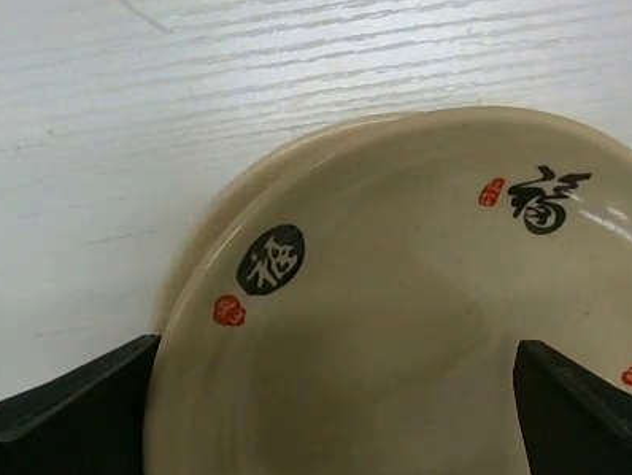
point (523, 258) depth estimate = 14.8 cm
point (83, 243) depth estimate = 18.7 cm
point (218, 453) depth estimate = 14.0 cm
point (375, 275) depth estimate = 14.7 cm
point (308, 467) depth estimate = 15.2 cm
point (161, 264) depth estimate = 18.7 cm
